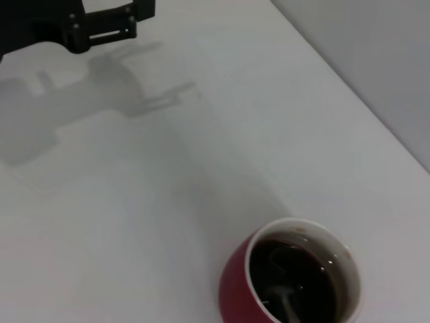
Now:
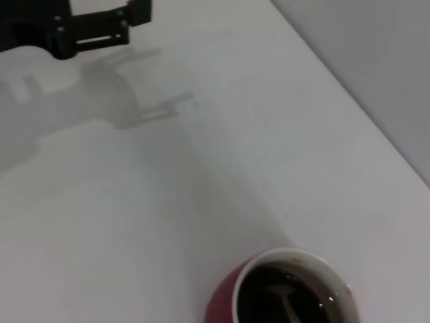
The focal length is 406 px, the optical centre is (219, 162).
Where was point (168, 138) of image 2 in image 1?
[174, 126]
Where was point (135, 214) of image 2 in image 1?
[147, 196]
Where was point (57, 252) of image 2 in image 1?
[78, 232]
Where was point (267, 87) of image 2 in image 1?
[265, 76]
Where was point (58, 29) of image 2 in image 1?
[73, 26]
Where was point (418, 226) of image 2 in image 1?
[411, 199]
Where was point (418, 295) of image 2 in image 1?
[412, 261]
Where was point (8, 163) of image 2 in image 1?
[27, 152]
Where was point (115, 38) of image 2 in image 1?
[125, 32]
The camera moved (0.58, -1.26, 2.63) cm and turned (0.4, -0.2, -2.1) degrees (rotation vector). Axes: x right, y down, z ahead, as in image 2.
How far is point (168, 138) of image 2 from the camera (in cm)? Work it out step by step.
Same point in image 1: (174, 126)
Lens distortion: small
With the camera's turn undone = (174, 126) rotated by (-0.4, 0.2, 2.1) degrees = (177, 127)
Shift in y = 127 - 138 = -11 px
Pixels from centre = 127 - 162 = -35 px
Depth = (focal length * move down - pixels from centre * move ahead) / shift = (406 * (-1.26) - (-35) * 2.63) / (-11) = (-511.56 - (-92.05)) / (-11) = -419.51 / (-11) = 38.1 cm
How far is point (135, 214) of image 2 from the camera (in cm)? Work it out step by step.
Same point in image 1: (147, 196)
Lens distortion: small
With the camera's turn undone = (147, 196) rotated by (-0.4, 0.2, 2.1) degrees = (147, 196)
Shift in y = 196 - 214 = -18 px
Pixels from centre = 196 - 162 = 34 px
Depth = (focal length * move down - pixels from centre * move ahead) / shift = (406 * (-1.26) - 34 * 2.63) / (-18) = (-511.56 - 89.42) / (-18) = -600.98 / (-18) = 33.4 cm
